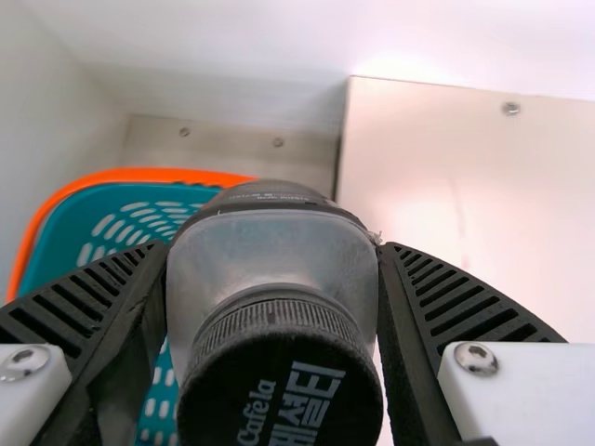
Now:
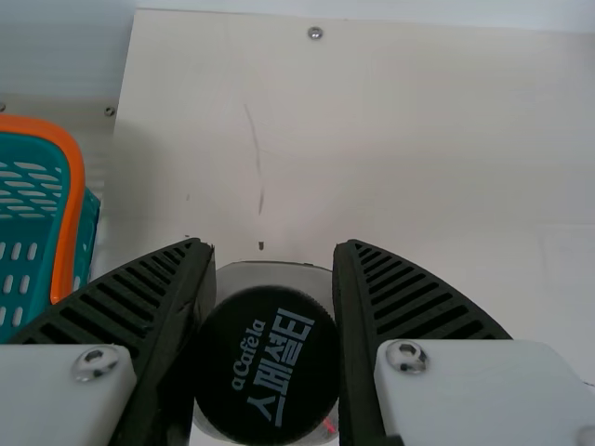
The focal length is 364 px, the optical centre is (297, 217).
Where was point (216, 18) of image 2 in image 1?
[422, 89]
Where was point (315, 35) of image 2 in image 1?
[511, 111]
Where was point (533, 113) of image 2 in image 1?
out of view
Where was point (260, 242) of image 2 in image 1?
hidden
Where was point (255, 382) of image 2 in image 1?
moved
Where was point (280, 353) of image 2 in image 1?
moved
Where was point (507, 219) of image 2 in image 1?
out of view
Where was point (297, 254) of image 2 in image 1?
hidden
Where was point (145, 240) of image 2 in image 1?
hidden
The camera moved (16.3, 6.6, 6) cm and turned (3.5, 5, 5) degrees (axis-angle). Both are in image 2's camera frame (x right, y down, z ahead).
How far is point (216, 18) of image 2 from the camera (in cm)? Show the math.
Match in image 1: (422, 89)
Lens distortion: small
Corrected for the turn = (422, 89) rotated by (-3.5, -5, -5) degrees = (375, 108)
Shift in x = 375 - 216 = 159 px
Pixels from centre = 375 - 297 = 78 px
Depth = (focal length * move right - pixels from centre * move ahead) / shift = (364 * 16.3 - 78 * 6) / 159 = (5933.2 - 468) / 159 = 5465.2 / 159 = 34.4 cm
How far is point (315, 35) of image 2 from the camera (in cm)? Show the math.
Match in image 1: (511, 111)
Lens distortion: small
Corrected for the turn = (511, 111) rotated by (-3.5, -5, -5) degrees = (459, 123)
Shift in x = 459 - 315 = 144 px
Pixels from centre = 459 - 297 = 162 px
Depth = (focal length * move right - pixels from centre * move ahead) / shift = (364 * 16.3 - 162 * 6) / 144 = (5933.2 - 972) / 144 = 4961.2 / 144 = 34.5 cm
